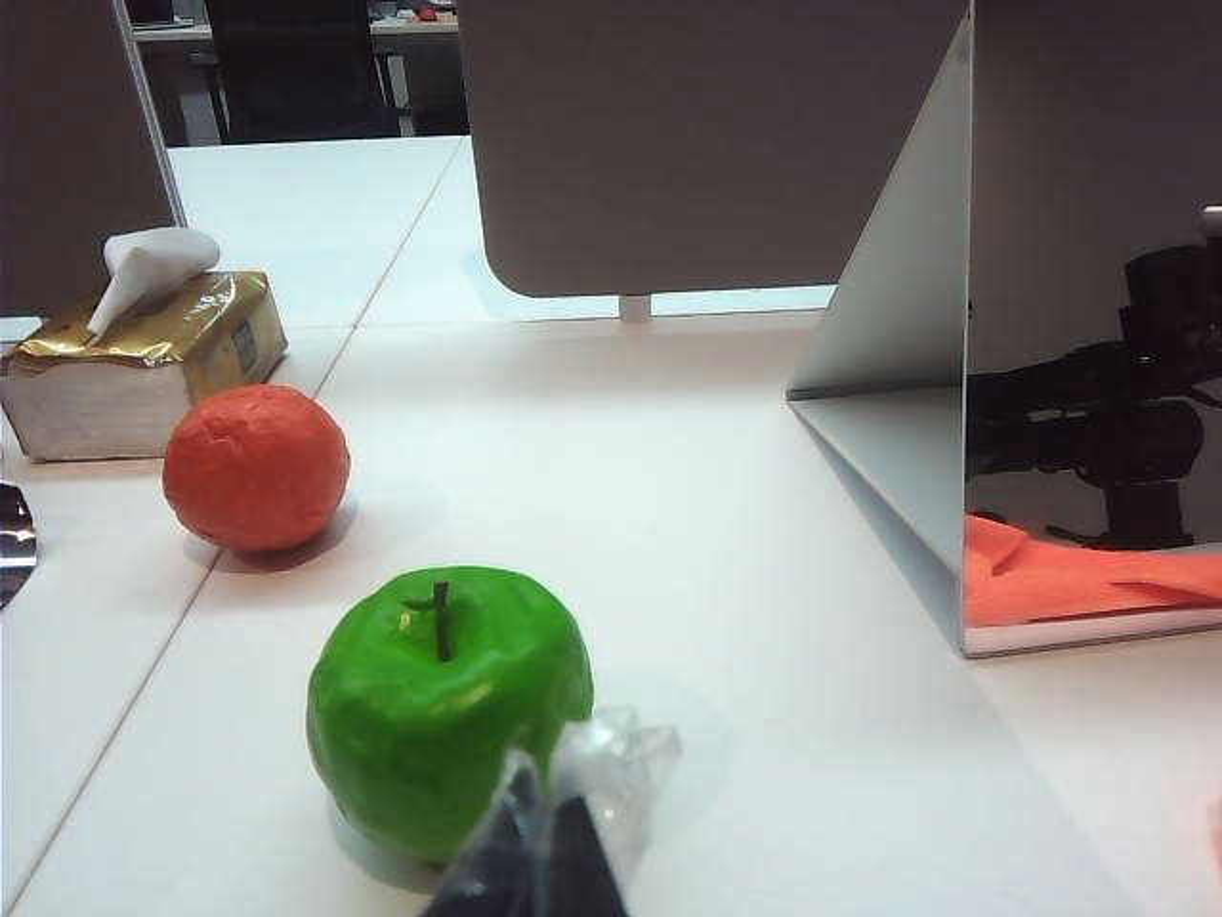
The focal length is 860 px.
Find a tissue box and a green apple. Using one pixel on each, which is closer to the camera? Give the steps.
Tissue box: pixel (144, 362), depth ≈ 43.5 cm
Green apple: pixel (449, 705), depth ≈ 21.7 cm
Depths: 21.7 < 43.5
Answer: green apple
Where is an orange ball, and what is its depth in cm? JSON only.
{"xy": [258, 469], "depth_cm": 34.9}
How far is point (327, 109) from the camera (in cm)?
255.4
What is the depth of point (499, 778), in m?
0.221
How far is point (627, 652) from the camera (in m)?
0.327
